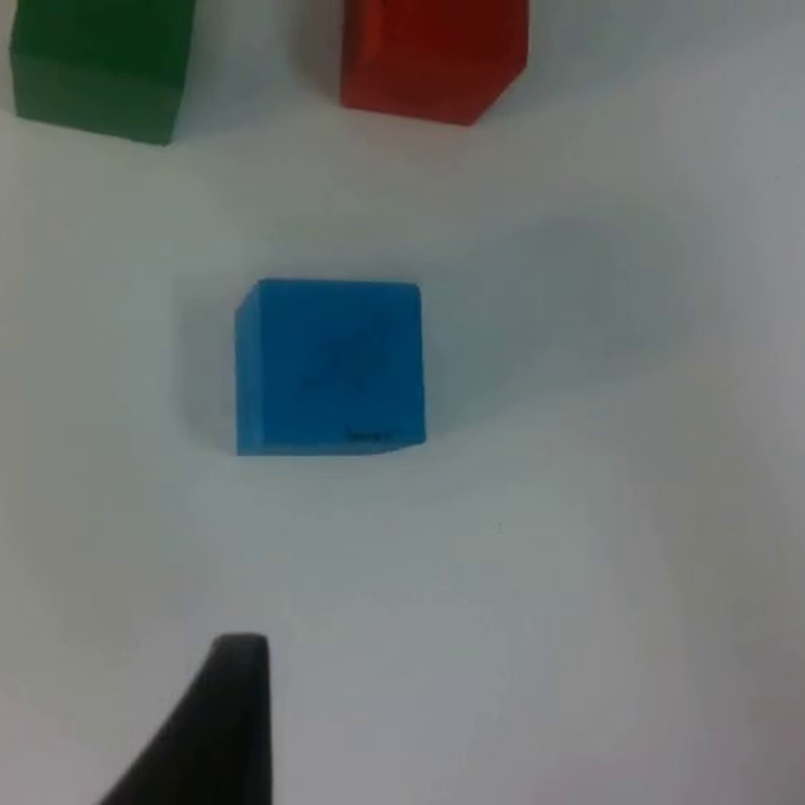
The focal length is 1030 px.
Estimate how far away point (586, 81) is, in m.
0.388
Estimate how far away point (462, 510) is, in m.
0.356
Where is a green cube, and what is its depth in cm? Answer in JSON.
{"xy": [99, 66], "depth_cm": 29.9}
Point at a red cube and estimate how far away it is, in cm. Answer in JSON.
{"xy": [435, 59], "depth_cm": 32.7}
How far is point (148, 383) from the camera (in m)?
0.339
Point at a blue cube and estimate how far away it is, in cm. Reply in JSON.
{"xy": [327, 351], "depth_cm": 30.2}
